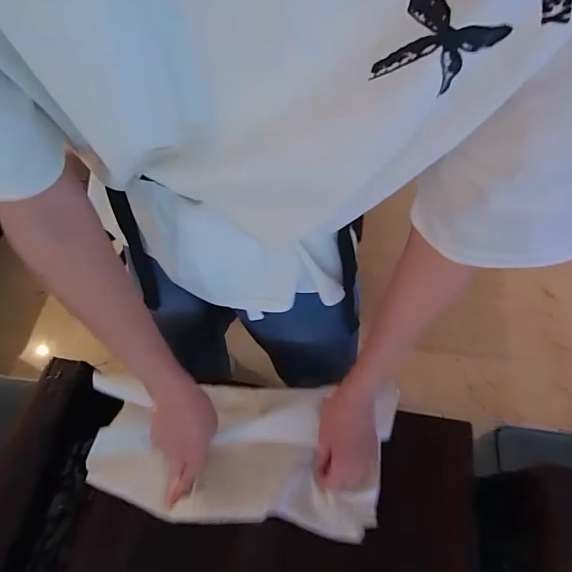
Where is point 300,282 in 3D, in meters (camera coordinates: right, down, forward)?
(0.016, -0.004, 0.421)

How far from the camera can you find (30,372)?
1231 millimetres

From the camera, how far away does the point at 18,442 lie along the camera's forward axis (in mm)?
490

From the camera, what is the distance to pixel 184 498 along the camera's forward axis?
0.469 m

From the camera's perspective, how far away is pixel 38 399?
51.3 centimetres

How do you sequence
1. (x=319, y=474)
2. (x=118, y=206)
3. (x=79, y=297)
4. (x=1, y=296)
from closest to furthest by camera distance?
1. (x=79, y=297)
2. (x=118, y=206)
3. (x=319, y=474)
4. (x=1, y=296)

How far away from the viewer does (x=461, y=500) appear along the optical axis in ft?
1.481

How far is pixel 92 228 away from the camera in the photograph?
31.0cm

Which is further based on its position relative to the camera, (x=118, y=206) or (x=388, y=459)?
(x=388, y=459)

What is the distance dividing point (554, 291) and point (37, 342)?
5.625 feet

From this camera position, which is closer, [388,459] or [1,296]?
[388,459]

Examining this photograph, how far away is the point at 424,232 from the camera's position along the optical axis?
0.304 metres

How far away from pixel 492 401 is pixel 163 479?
998 millimetres

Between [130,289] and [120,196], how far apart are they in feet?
0.365

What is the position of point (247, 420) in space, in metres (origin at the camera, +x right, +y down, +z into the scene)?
(-0.051, 0.179, 0.520)

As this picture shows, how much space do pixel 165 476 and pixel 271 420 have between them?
147 millimetres

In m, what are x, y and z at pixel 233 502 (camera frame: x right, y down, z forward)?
(-0.061, 0.253, 0.457)

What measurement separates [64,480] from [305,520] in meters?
0.366

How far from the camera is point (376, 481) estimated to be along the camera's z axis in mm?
464

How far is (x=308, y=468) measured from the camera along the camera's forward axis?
1.589ft

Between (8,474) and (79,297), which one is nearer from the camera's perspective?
(79,297)

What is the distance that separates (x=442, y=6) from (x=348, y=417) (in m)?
0.378

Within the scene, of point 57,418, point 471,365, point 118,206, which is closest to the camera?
point 118,206
